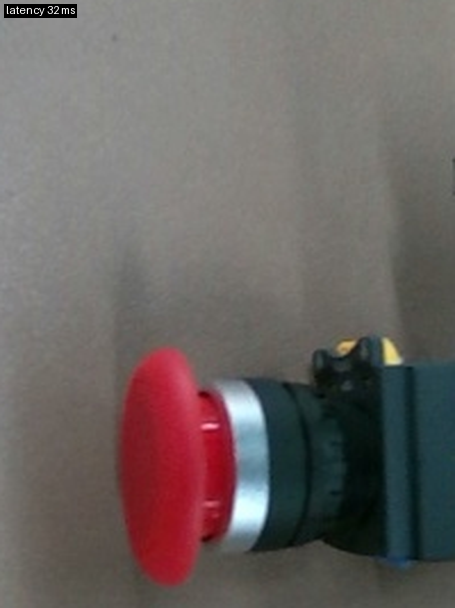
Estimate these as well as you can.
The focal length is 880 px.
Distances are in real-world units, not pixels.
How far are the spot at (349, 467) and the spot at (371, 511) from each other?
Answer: 9 mm
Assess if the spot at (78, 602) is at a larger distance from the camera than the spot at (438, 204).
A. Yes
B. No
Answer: B
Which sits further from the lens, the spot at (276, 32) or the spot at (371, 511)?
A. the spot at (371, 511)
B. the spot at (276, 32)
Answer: B
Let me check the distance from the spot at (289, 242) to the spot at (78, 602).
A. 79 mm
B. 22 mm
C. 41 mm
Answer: A
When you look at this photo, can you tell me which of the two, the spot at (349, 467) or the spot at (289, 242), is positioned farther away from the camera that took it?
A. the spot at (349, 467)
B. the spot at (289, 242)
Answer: B
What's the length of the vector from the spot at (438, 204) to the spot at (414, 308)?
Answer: 22 mm
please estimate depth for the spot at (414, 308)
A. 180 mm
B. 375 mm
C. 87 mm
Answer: A
